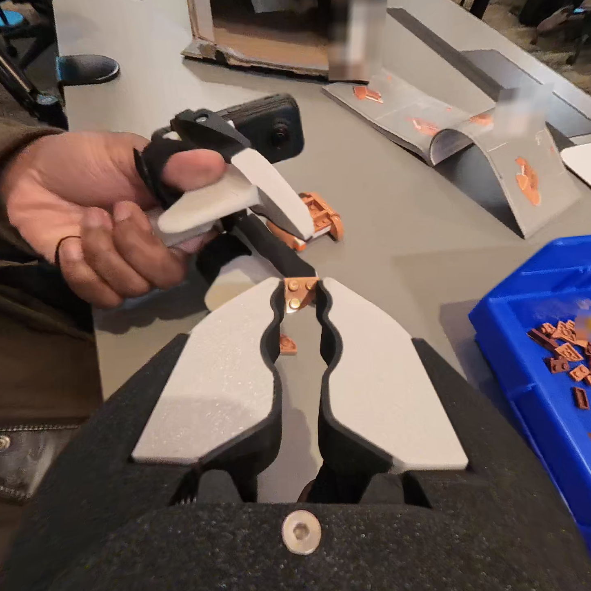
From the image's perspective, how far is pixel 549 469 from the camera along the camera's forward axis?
189 mm

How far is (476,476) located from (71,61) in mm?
572

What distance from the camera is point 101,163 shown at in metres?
0.183

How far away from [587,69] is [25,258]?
162.61 inches

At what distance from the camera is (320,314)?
0.390 feet

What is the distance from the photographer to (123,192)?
0.632 feet

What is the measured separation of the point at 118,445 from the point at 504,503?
0.073m

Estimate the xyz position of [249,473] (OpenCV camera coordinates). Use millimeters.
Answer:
(-10, 40, 73)

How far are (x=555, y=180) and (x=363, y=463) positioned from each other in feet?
1.467

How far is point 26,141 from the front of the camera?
19.5 cm

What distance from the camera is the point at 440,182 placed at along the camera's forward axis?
375mm

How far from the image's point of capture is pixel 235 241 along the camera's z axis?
0.220 m

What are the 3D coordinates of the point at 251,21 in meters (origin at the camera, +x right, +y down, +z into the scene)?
(-0.070, -0.444, 0.549)

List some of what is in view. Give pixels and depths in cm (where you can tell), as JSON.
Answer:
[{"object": "worktop", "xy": [398, 208], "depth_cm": 34.4}, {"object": "brown wedge plate", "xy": [298, 293], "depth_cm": 14.6}, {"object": "partial build", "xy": [319, 214]}, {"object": "blue bin", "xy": [512, 369], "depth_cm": 21.0}]

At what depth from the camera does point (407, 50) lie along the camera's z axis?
559 millimetres
